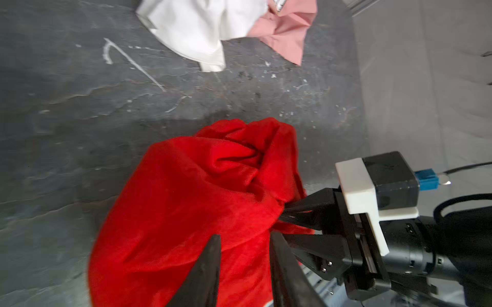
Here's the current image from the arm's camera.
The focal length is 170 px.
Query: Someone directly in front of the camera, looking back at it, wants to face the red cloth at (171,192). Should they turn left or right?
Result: Right.
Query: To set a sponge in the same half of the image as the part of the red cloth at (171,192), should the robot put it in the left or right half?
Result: Left.
